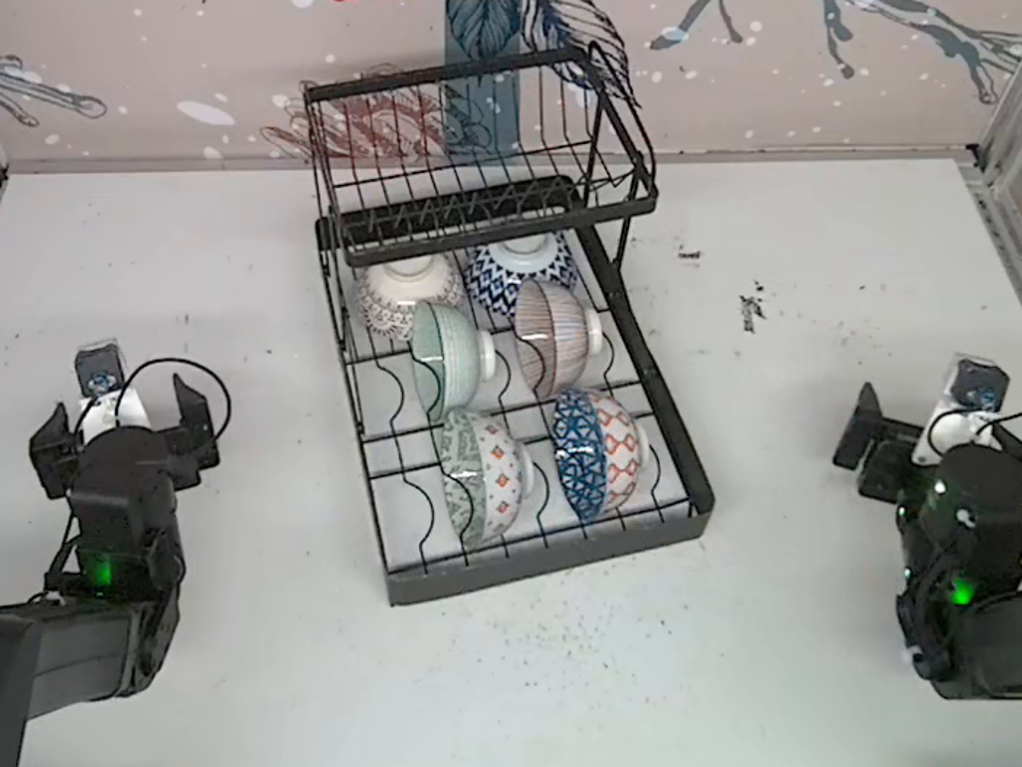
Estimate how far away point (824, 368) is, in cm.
104.2
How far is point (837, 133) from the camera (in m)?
1.26
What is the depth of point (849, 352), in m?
1.07
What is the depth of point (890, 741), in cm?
83.4
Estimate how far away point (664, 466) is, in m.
0.96
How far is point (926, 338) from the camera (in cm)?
107.6
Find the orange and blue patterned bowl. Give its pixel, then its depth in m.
(500, 269), 1.048 m
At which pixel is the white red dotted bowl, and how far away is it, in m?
(402, 288), 1.033 m
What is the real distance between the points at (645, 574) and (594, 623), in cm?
6.6
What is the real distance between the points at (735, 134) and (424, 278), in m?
0.46
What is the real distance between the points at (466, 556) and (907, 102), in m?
0.75
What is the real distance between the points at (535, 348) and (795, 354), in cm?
26.8
